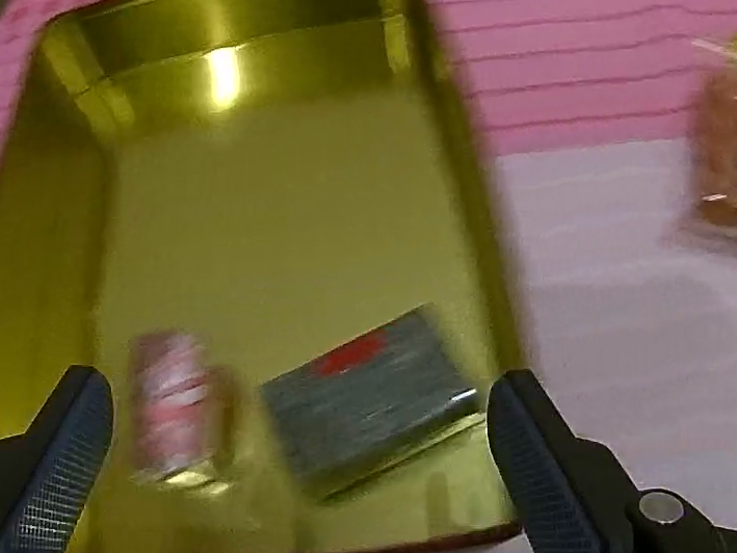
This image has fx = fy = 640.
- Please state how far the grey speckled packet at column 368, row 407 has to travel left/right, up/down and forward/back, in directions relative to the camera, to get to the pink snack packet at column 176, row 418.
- Left: 5.7 cm; down: 0.7 cm; forward: 0.8 cm.
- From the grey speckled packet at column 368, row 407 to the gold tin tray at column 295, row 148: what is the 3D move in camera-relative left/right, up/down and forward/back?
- Left: 2.1 cm; up: 8.1 cm; forward: 9.2 cm.
